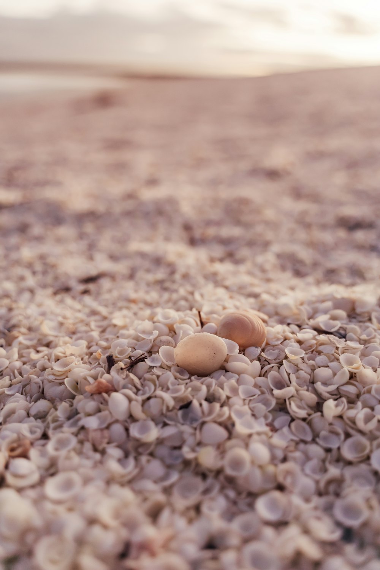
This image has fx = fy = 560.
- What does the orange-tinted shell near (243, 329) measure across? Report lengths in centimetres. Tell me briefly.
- Close to 2.0cm.
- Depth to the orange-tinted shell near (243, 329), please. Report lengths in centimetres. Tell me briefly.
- 23.1cm.
